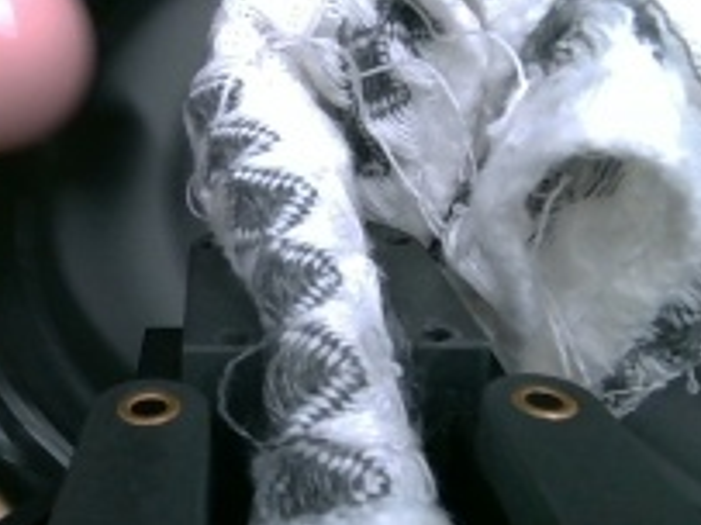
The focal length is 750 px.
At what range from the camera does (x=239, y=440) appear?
80mm

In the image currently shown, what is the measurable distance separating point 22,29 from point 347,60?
0.144 feet

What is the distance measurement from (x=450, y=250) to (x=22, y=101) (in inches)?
2.47

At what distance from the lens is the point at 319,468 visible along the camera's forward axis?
7.0 cm

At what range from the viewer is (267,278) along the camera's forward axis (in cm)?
8.2

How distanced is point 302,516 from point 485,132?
0.177ft

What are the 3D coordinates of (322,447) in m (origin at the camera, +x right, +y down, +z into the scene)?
(-0.003, 0.017, 0.070)

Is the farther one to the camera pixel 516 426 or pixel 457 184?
pixel 457 184

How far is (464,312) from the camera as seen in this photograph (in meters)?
0.088

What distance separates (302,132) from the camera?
8.7 cm

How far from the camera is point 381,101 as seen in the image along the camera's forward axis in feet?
0.313

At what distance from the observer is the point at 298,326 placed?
7.7cm

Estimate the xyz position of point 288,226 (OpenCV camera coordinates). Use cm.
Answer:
(-0.7, -0.4, 8.2)

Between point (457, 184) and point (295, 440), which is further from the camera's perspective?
point (457, 184)

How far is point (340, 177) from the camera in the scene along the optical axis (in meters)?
0.086

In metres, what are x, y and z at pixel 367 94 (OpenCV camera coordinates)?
(0.002, -0.021, 0.095)

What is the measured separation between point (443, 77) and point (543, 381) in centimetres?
4.0

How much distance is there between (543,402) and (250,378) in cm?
2.9

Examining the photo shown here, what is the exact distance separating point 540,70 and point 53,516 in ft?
0.245

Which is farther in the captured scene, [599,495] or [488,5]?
[488,5]

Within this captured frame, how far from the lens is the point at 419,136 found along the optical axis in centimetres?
9.8
